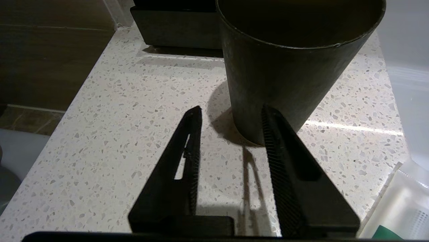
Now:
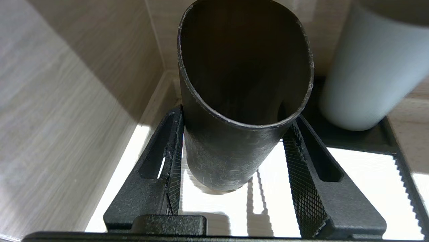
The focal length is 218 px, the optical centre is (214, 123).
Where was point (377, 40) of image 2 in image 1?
out of view
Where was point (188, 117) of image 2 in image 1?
on the gripper
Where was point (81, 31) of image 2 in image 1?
out of view
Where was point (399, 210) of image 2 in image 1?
out of view
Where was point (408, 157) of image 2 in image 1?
out of view
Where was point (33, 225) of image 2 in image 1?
out of view
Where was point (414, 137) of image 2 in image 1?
out of view
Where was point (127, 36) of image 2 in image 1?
out of view
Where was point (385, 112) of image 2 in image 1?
out of view
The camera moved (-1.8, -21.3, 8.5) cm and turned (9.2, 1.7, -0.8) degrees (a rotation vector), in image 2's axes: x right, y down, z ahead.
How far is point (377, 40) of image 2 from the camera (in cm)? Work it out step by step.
Match in image 1: out of view, so can't triangulate
Depth ≈ 14.6 cm
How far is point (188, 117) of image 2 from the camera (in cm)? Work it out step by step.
Match in image 1: it moves with the camera, so can't triangulate
Depth ≈ 8.9 cm
